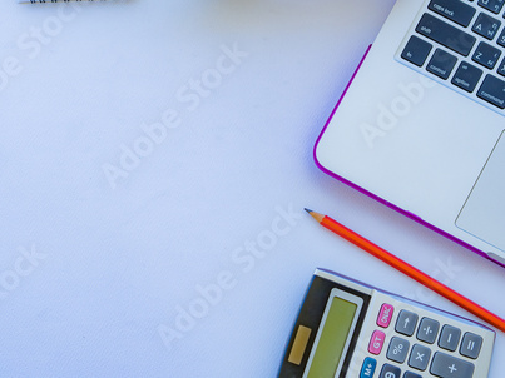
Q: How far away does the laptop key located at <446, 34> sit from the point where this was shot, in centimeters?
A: 63.0 cm.
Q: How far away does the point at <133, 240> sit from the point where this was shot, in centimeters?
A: 66.4 cm.
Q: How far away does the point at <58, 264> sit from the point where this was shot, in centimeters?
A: 66.4 cm.
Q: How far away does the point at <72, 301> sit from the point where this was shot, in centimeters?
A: 66.3 cm.
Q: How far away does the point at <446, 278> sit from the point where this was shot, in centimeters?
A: 65.5 cm.
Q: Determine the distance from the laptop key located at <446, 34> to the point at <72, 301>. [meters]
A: Roughly 0.319 m.
